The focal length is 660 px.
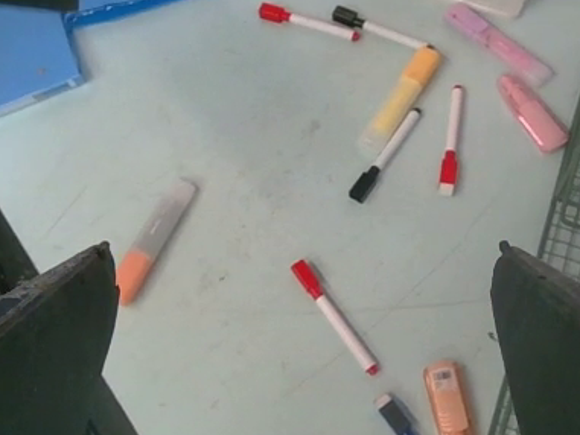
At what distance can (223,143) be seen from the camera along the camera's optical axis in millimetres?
597

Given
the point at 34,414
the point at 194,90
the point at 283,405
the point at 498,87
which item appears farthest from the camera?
the point at 194,90

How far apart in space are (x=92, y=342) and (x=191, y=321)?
404mm

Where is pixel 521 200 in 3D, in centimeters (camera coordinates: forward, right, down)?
(54.0, 19.2, -1.5)

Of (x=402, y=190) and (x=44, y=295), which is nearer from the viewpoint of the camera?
(x=44, y=295)

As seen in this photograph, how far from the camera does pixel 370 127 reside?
58.3cm

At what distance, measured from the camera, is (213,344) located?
0.519 metres

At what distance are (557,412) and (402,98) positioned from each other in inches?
19.40

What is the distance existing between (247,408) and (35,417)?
0.405 meters

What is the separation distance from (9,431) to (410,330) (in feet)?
1.420

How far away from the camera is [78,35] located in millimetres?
673

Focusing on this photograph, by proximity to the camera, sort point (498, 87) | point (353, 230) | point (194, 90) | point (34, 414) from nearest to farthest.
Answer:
point (34, 414) < point (353, 230) < point (498, 87) < point (194, 90)

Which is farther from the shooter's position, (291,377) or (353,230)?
(353,230)

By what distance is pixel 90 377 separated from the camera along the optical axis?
133mm

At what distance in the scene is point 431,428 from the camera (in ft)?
1.553

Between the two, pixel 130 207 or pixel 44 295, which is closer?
pixel 44 295

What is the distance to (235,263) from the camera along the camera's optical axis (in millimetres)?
546

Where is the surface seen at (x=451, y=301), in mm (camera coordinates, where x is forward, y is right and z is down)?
(510, 125, 65)

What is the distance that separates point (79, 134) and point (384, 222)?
298 millimetres

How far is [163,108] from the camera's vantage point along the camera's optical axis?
24.47 inches

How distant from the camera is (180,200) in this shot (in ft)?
1.870

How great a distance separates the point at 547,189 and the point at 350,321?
19.9 cm

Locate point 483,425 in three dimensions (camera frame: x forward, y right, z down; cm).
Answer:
(46.9, 13.8, 14.7)
